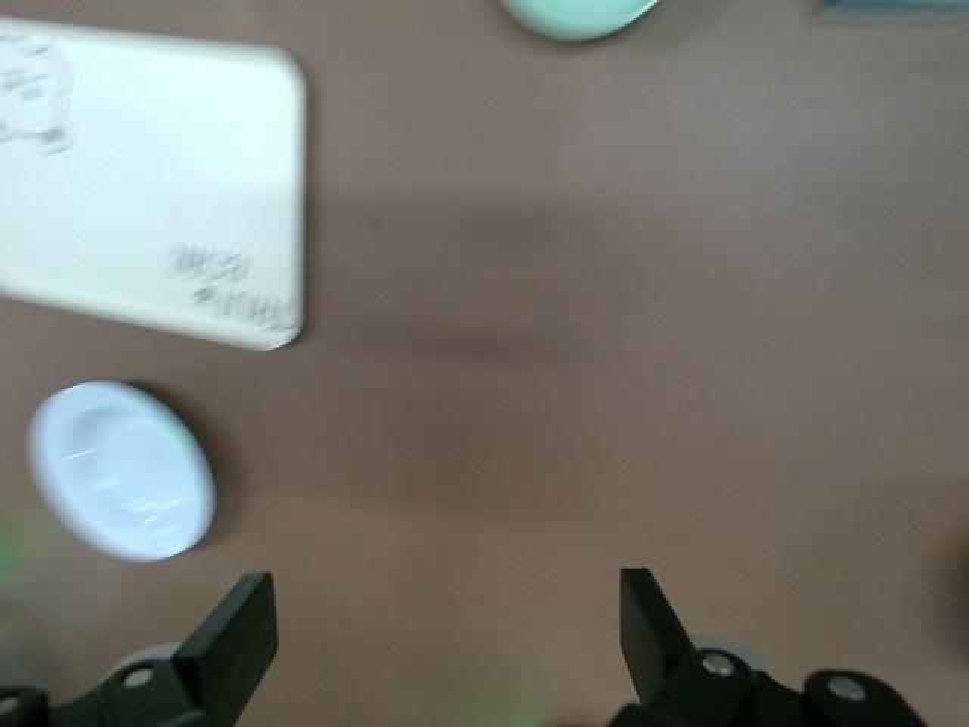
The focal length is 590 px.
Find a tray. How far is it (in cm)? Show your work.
Position in the image: (137, 182)
Edges: (133, 323), (166, 39)
Size in the image = √((166 − 133)² + (323 − 39)²) = 286 px
True size ≈ 27.8 cm
Depth = focal length × true size / size in the image = 590 × 27.8 / 286 = 57.3 cm
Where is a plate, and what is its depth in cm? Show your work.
Position in the image: (121, 470)
Edges: (49, 399), (195, 544)
Size in the image = √((195 − 49)² + (544 − 399)²) = 206 px
True size ≈ 22.9 cm
Depth = focal length × true size / size in the image = 590 × 22.9 / 206 = 65.6 cm
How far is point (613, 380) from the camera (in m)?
0.517
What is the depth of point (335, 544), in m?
0.654
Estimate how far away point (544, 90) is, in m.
0.456
